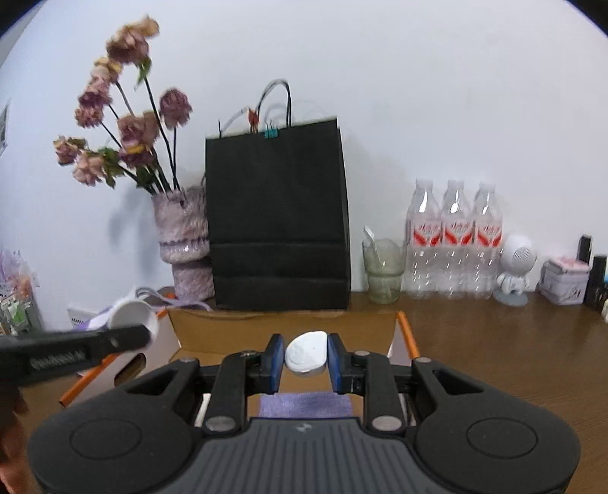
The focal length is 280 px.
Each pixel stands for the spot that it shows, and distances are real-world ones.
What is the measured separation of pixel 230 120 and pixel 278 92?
0.12 meters

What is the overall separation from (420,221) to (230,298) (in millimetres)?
379

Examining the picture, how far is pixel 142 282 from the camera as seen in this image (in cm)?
75.0

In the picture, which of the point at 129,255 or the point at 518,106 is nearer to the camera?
the point at 518,106

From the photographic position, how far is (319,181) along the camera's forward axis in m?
0.43

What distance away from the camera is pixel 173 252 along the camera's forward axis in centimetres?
52.4

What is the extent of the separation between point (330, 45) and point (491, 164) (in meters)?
0.40

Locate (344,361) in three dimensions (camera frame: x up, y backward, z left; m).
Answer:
(-0.032, -0.100, -0.014)

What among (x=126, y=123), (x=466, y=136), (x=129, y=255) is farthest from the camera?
(x=129, y=255)

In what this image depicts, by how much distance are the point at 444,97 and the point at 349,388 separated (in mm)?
558

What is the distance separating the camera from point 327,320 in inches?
13.44

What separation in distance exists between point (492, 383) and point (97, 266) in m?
1.10

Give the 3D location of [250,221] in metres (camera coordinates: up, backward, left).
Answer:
(0.091, -0.481, 0.096)

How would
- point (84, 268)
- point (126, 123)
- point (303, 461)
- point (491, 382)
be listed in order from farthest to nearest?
point (84, 268) → point (126, 123) → point (491, 382) → point (303, 461)

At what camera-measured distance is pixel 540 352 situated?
29.8 cm

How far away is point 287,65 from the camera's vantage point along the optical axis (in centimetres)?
46.3

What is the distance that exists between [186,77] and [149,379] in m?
0.71

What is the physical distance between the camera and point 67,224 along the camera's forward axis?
77.7 cm

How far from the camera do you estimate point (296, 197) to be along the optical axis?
0.45 meters

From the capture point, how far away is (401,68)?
0.42 meters

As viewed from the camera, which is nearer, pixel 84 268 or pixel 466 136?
pixel 466 136

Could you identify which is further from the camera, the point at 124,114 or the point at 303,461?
the point at 124,114

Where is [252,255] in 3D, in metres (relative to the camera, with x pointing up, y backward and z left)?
(0.032, -0.497, 0.097)
